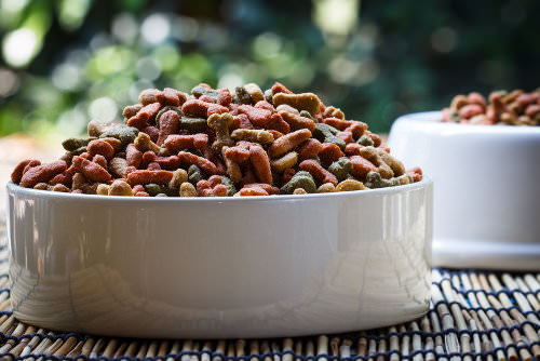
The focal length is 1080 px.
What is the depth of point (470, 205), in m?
0.545
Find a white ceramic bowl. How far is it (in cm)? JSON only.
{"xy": [221, 264], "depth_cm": 39.5}
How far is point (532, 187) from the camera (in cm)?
53.7
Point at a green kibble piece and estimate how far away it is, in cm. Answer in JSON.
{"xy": [121, 133], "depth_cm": 44.1}
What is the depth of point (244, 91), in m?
0.466
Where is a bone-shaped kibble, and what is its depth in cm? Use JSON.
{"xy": [253, 135], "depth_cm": 42.7}
